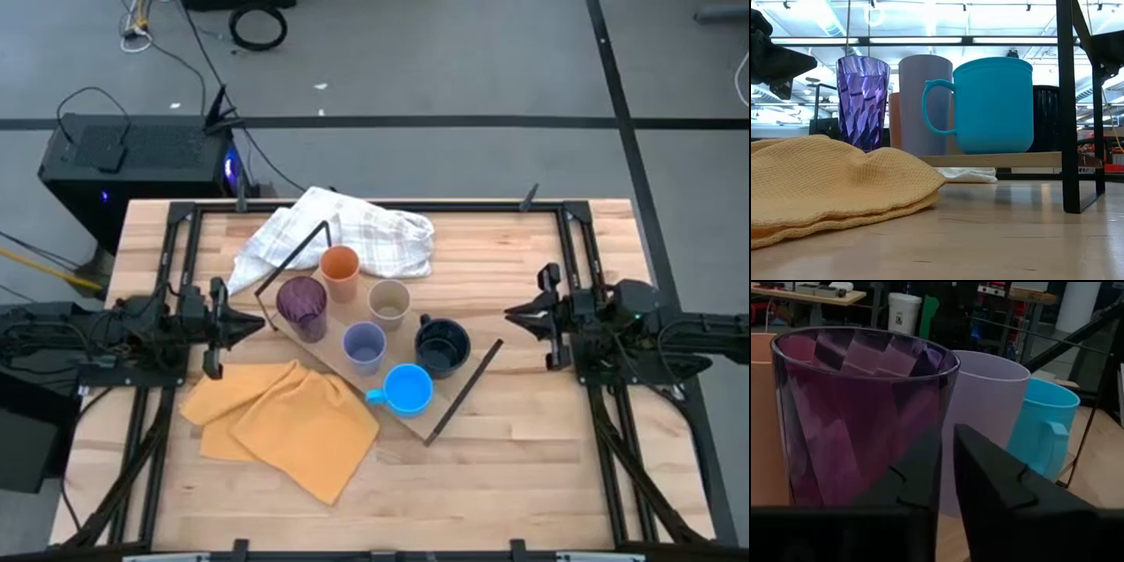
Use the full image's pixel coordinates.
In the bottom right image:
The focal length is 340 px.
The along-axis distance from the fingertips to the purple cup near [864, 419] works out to 0.034 meters.
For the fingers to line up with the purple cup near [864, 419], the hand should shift 0.035 meters to the left.
